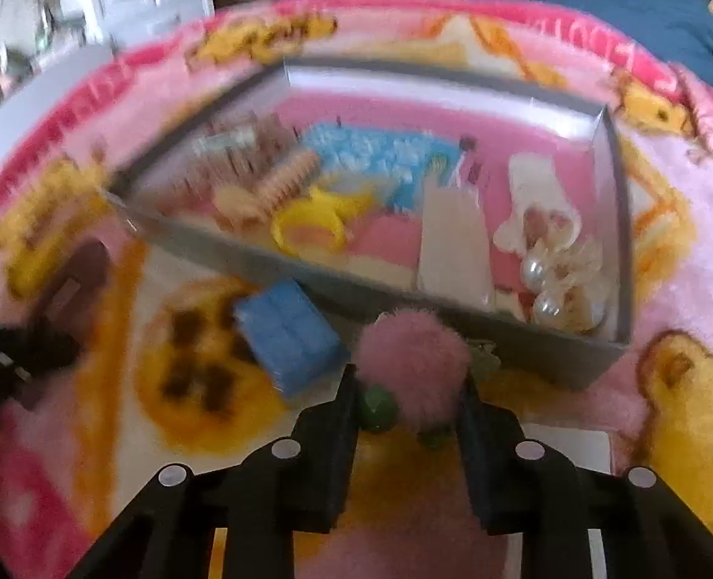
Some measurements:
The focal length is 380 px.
Query: Work out how far the pink pom-pom seen at 414,372 is from the camera's viewpoint. Round it. Don't use digits.
Result: Eleven centimetres.
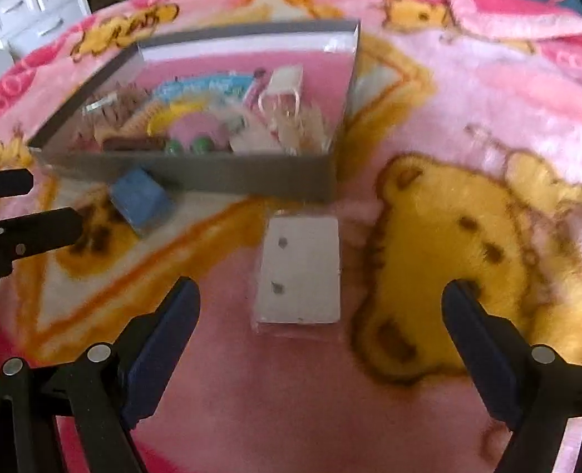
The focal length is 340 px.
Query: Work out how far the spot at 511,66 is from the camera's viewpoint. Round it. Don't use digits.
Result: Twenty-five centimetres.
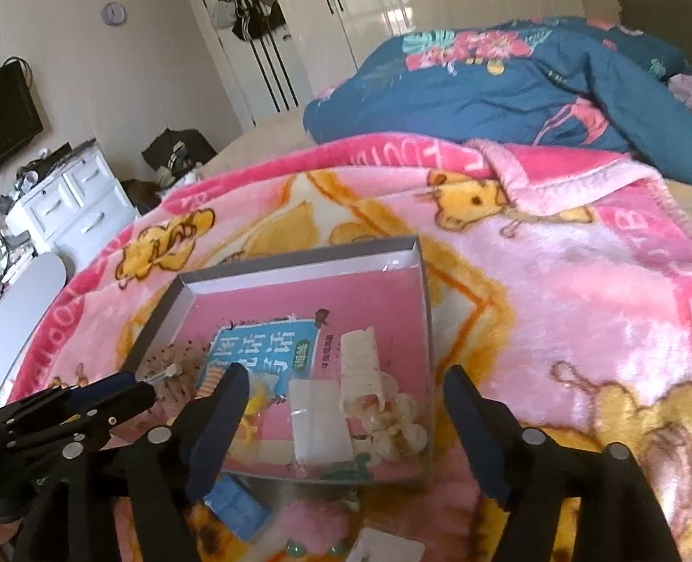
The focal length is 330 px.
Query: Work out how far the pink cartoon blanket seen at 589,310 is from the camera's viewpoint. Round it. Don't use digits.
Result: Twenty-two centimetres.
